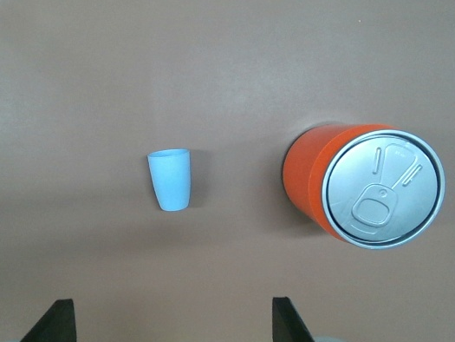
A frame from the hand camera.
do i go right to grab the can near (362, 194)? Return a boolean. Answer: true
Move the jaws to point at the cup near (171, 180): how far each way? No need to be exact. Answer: 3 centimeters to the left; 1 centimeter up
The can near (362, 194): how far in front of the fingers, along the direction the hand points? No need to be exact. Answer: about 29 centimeters
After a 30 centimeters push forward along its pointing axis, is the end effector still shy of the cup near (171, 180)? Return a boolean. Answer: true
